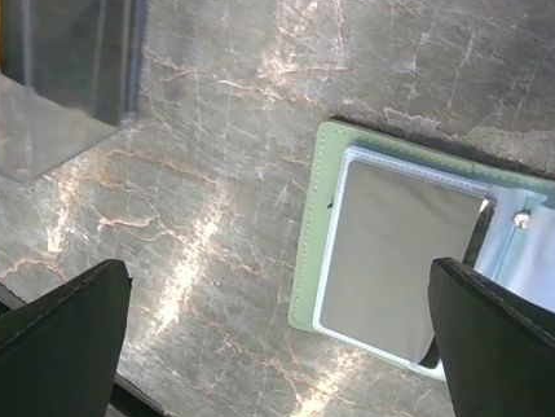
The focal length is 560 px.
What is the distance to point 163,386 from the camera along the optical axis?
1.125 feet

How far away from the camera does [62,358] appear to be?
0.346 feet

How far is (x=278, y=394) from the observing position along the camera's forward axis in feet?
0.98

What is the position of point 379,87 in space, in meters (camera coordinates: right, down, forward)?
(0.037, -0.043, 0.200)

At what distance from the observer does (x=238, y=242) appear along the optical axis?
0.861 ft

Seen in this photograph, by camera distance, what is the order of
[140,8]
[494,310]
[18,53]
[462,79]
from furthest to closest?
[18,53] > [140,8] > [462,79] > [494,310]

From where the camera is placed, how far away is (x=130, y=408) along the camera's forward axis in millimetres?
375

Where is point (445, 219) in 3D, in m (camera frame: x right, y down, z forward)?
(0.064, 0.004, 0.211)

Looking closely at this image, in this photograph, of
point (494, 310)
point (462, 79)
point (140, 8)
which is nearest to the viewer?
point (494, 310)

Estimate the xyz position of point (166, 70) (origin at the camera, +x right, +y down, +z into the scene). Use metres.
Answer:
(-0.047, -0.058, 0.236)

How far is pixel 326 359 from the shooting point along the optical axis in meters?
0.27

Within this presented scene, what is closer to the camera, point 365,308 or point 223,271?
point 365,308

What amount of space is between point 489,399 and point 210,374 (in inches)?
9.10

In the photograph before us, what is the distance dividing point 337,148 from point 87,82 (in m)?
0.11

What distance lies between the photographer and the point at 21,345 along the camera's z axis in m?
0.09

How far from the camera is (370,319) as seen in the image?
0.25 metres

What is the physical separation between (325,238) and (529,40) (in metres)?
0.11

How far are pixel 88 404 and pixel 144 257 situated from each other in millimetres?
180

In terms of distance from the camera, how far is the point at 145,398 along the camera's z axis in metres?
0.36

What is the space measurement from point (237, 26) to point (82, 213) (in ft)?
0.47

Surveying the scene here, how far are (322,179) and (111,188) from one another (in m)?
0.12

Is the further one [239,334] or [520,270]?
[239,334]

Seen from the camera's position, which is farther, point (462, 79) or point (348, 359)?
point (348, 359)
